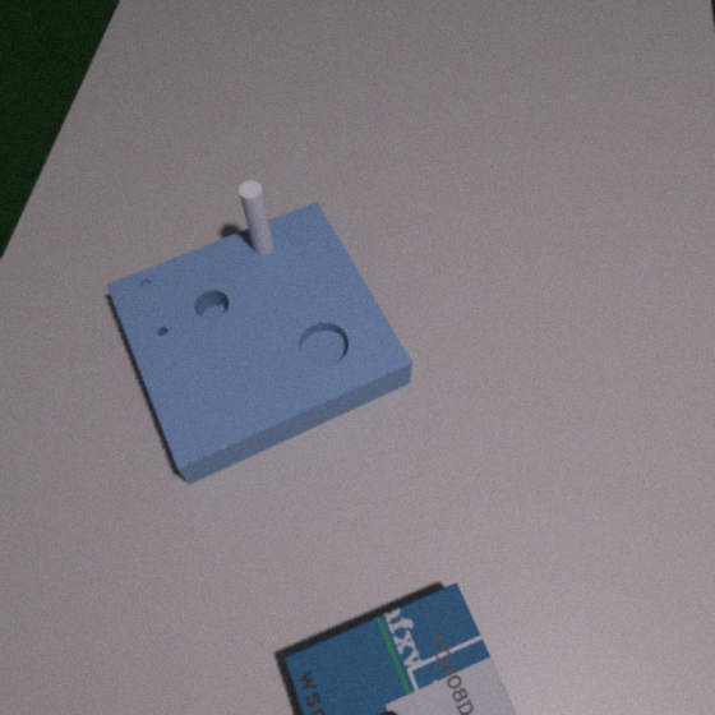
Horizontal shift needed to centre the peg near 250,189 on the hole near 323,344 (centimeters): 9 cm
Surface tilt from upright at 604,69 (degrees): 90°
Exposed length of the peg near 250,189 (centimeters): 6 cm
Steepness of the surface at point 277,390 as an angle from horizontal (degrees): 0°
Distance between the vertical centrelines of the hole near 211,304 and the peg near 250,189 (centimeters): 6 cm
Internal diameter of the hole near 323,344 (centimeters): 3 cm
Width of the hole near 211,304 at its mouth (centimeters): 2 cm
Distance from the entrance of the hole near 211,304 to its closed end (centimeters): 2 cm
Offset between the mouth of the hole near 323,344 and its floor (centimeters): 1 cm
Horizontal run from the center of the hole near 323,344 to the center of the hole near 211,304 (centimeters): 8 cm
